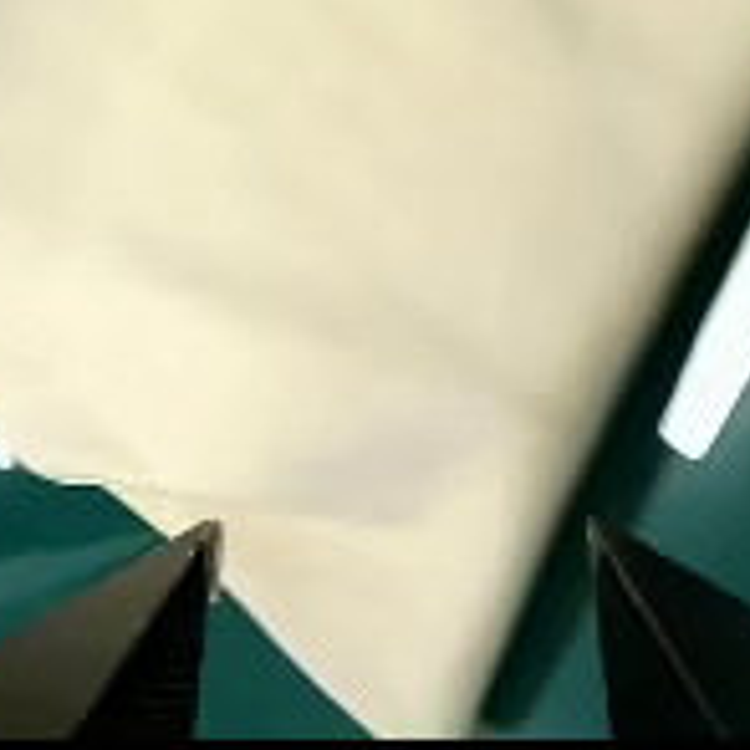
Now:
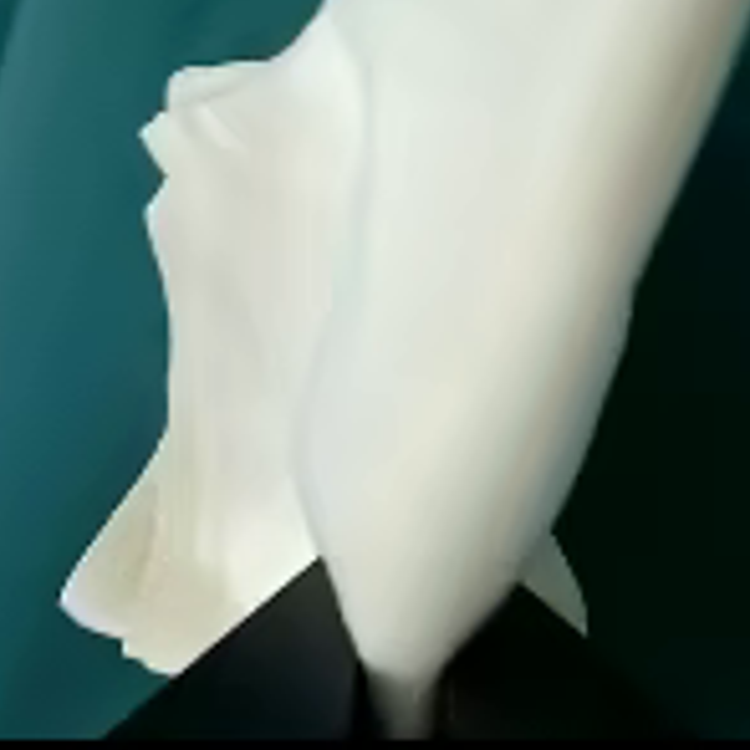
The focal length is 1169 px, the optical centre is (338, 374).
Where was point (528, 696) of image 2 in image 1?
on the gripper
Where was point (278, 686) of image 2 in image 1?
on the gripper
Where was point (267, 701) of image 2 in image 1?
on the gripper
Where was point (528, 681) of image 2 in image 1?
on the gripper
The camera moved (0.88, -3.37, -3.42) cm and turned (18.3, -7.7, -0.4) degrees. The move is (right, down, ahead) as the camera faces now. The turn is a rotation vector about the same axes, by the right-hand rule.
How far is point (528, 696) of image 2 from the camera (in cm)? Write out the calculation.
Match in image 1: it moves with the camera, so can't triangulate
Depth ≈ 11.2 cm
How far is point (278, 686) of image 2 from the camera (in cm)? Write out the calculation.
Match in image 1: it moves with the camera, so can't triangulate
Depth ≈ 11.6 cm
